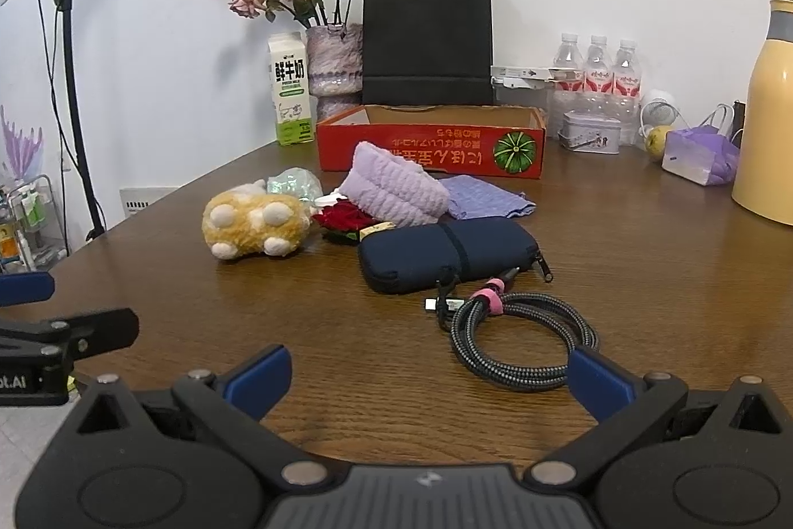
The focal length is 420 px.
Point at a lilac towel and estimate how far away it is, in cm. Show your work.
Position in the image: (387, 185)
Edge pixels: (350, 171), (444, 212)
Size in pixels = √((444 − 350)² + (212 − 171)²) = 103 px
Physical size ≈ 9.4 cm
Distance = focal length × physical size / size in pixels = 420 × 9.4 / 103 = 38.3 cm
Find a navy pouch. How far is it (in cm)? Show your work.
Position in the image: (399, 260)
Edge pixels: (360, 262), (539, 247)
Size in pixels = √((539 − 360)² + (262 − 247)²) = 180 px
Physical size ≈ 14.2 cm
Distance = focal length × physical size / size in pixels = 420 × 14.2 / 180 = 33.1 cm
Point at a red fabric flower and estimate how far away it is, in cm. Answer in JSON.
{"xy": [342, 216], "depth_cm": 37.4}
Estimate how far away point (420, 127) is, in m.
0.564
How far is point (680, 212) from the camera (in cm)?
46.4
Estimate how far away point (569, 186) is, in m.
0.550
